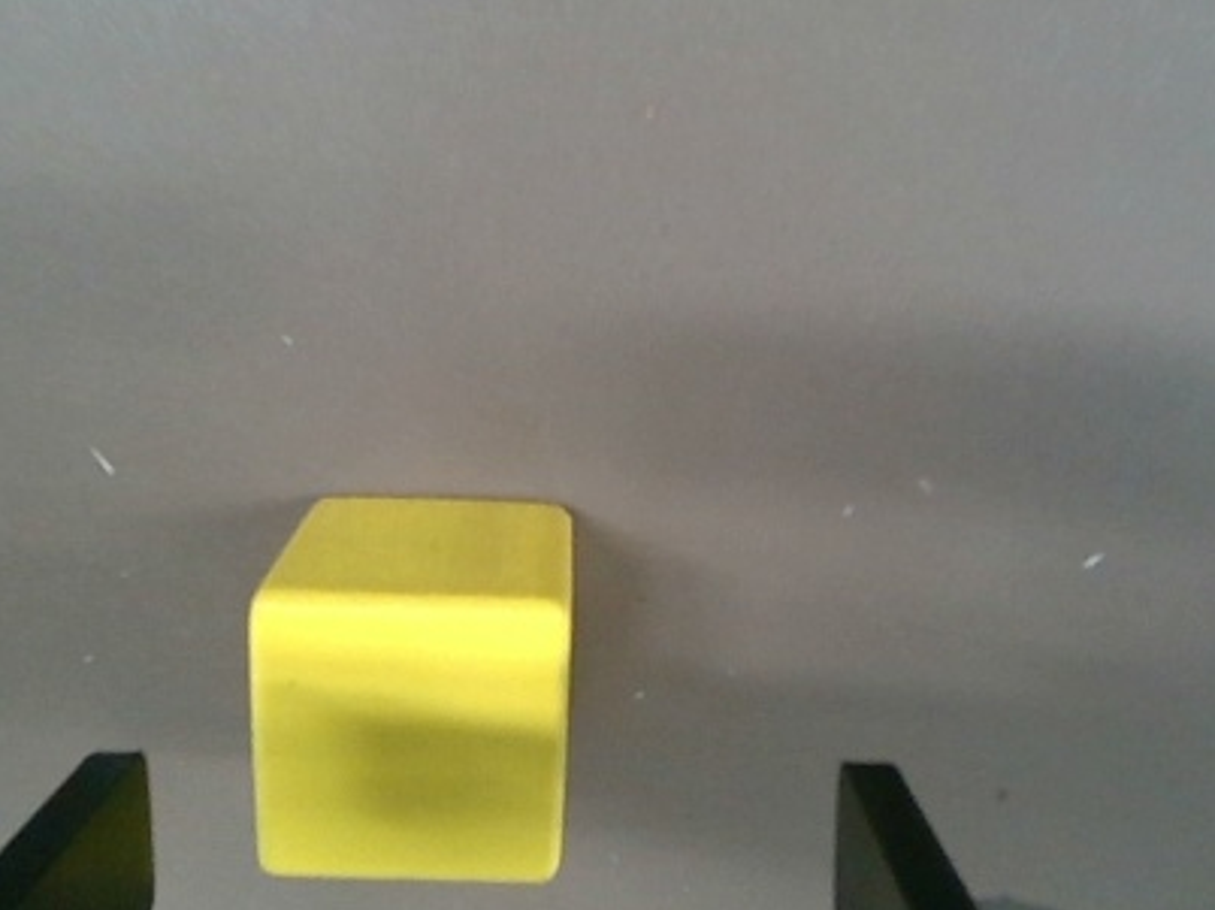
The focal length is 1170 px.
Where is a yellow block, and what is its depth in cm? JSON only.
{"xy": [415, 693], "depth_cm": 18.2}
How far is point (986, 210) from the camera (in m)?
0.21
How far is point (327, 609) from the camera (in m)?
0.18
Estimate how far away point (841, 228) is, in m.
0.21
